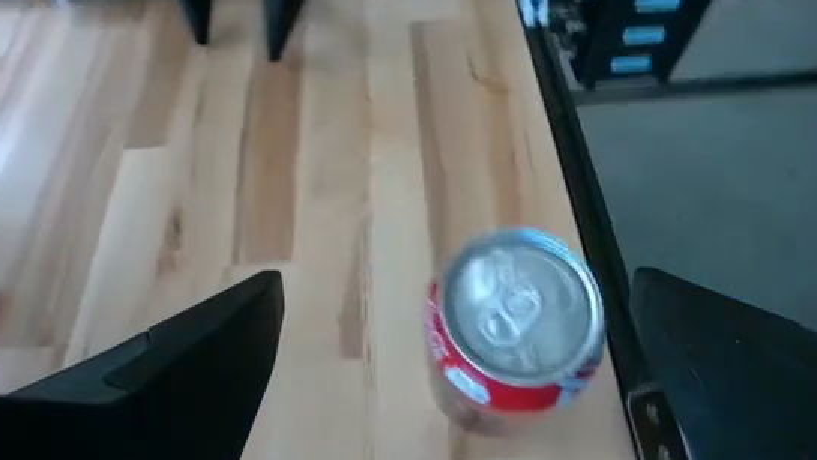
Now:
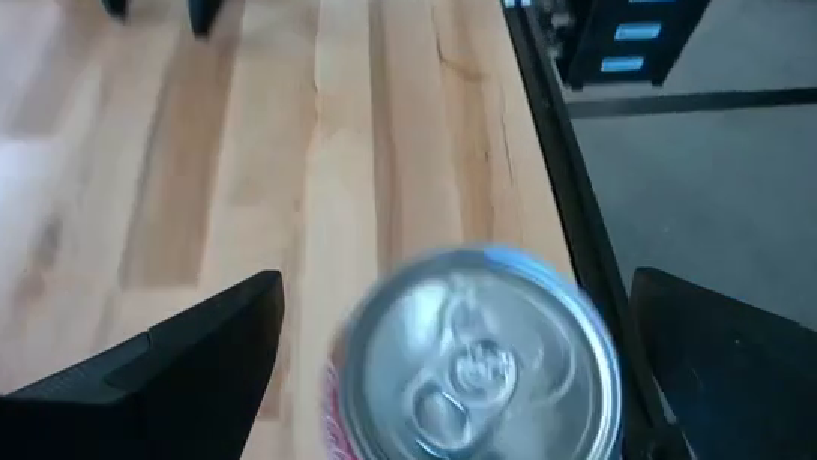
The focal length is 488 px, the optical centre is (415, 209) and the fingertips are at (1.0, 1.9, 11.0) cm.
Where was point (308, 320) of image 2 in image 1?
[379, 285]
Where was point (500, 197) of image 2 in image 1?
[525, 190]
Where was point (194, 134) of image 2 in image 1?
[277, 140]
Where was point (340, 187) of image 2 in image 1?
[397, 183]
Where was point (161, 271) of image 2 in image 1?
[263, 249]
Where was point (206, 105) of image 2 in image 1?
[284, 115]
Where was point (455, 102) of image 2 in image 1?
[486, 113]
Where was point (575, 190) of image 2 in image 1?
[585, 185]
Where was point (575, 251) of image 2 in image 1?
[584, 232]
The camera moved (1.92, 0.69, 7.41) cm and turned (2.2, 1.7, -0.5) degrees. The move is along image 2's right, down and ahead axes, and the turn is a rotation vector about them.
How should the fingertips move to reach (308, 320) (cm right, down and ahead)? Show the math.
Same point in image 1: (379, 285)
Lens distortion: small
With the camera's turn undone = (379, 285) rotated by (-2.2, -1.7, 0.5) degrees = (363, 304)
Parallax in x = 363 - 308 = 55 px
Pixels from centre = 363 - 415 = -52 px
Depth = (focal length × move right - pixels from centre × move ahead) / parallax = (488 × 1.92 - (-52) × 7.41) / 55 = (936.96 - (-385.32)) / 55 = 1322.28 / 55 = 24.0 cm
Right of the camera = (x - centre x) × depth / focal length = (308 - 415) × 24.0 / 488 = -5.3 cm
Down from the camera = (y - centre y) × depth / focal length = (320 - 209) × 24.0 / 488 = 5.5 cm
From the fingertips = (right, down, depth) - fingertips = (-5.3, 5.5, 24.0) - (1.0, 1.9, 11.0) = (-6.3, 3.6, 13.0) cm
Would closing now pinch that exact spot? no
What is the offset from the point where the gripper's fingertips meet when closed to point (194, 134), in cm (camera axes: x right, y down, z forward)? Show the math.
Same point in image 1: (277, 140)
Lens distortion: small
With the camera's turn undone = (277, 140) rotated by (-2.2, -1.7, 0.5) degrees = (262, 157)
Parallax in x = 262 - 194 = 68 px
Pixels from centre = 262 - 415 = -153 px
Depth = (focal length × move right - pixels from centre × move ahead) / parallax = (488 × 1.92 - (-153) × 7.41) / 68 = (936.96 - (-1133.73)) / 68 = 2070.69 / 68 = 30.5 cm
Right of the camera = (x - centre x) × depth / focal length = (194 - 415) × 30.5 / 488 = -13.8 cm
Down from the camera = (y - centre y) × depth / focal length = (134 - 209) × 30.5 / 488 = -4.7 cm
From the fingertips = (right, down, depth) - fingertips = (-13.8, -4.7, 30.5) - (1.0, 1.9, 11.0) = (-14.8, -6.6, 19.5) cm
Would closing now pinch that exact spot? no
